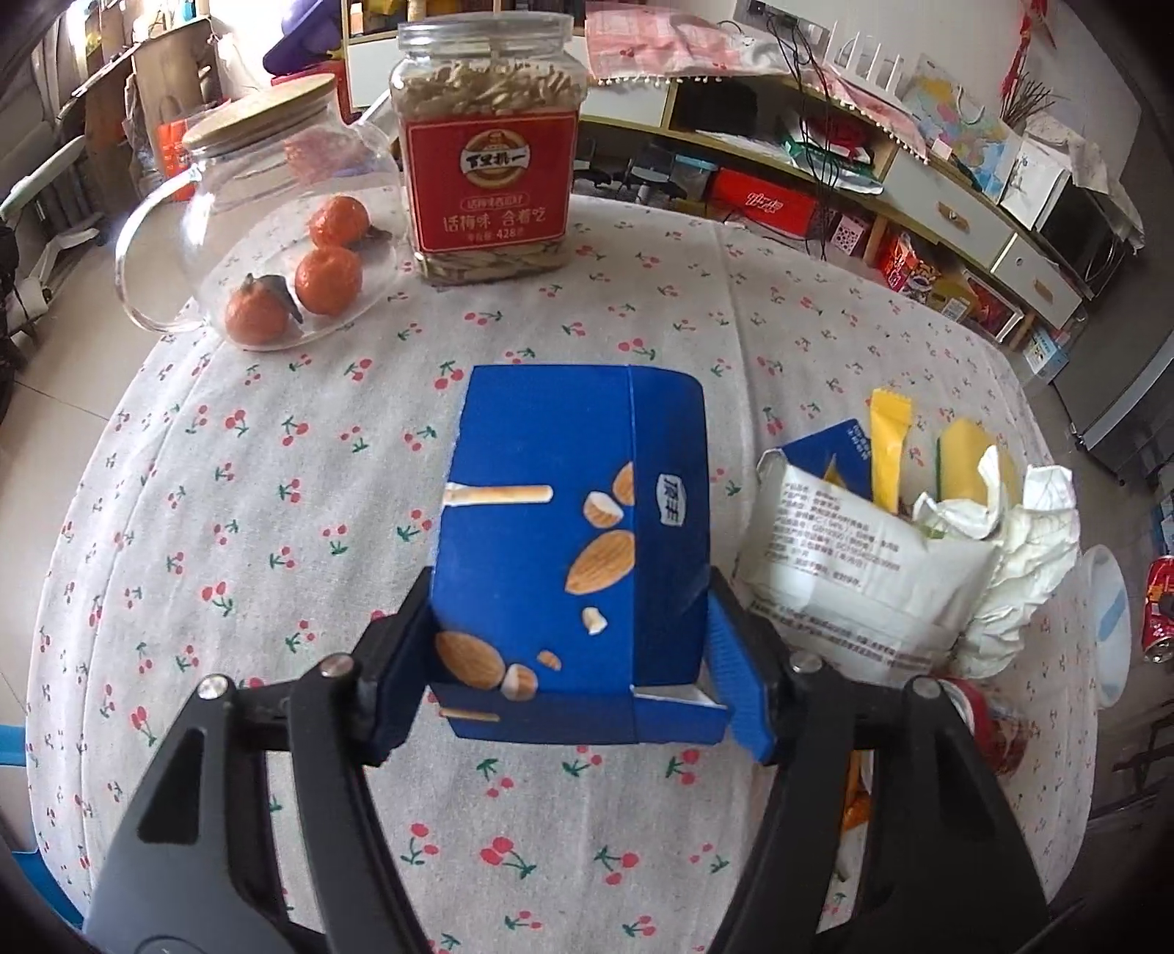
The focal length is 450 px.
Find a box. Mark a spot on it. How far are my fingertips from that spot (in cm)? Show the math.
Where the fingertips would meet: pixel (567, 579), depth: about 13.1 cm
Box: pixel (572, 551), depth: about 10.0 cm
Forward = object depth - fingertip depth = 10.0 - 13.1 = -3.1 cm
Right of the fingertips: about 0.1 cm
Down from the fingertips: about -1.5 cm
Total distance = sqrt(forward^2 + right^2 + down^2) = sqrt((-3.1)^2 + 0.1^2 + (-1.5)^2) = 3.4 cm
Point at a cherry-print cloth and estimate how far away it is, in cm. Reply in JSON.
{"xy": [254, 508], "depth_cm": 15.5}
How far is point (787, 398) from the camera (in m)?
0.217
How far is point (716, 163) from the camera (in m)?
0.876
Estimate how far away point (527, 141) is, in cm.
16.9
